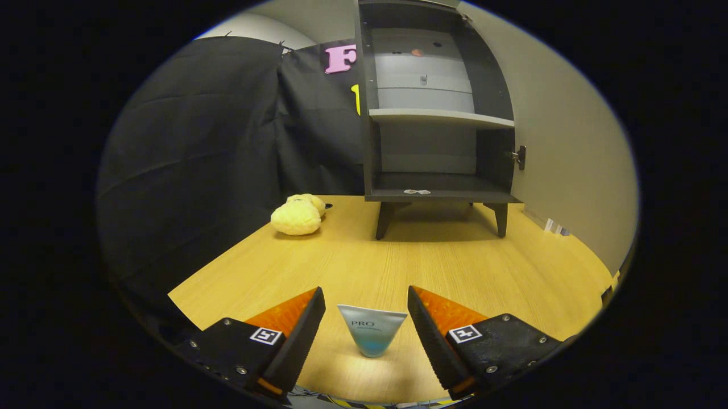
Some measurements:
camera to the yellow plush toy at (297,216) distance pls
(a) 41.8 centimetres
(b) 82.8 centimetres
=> a
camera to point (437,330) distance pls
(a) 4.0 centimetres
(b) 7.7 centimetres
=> b
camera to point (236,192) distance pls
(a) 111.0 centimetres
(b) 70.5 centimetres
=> b
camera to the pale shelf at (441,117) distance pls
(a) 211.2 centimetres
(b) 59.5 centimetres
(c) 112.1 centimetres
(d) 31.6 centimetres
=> d
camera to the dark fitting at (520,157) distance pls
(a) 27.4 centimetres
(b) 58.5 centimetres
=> a
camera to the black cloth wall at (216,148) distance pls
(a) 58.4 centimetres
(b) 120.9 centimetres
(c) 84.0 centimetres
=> a
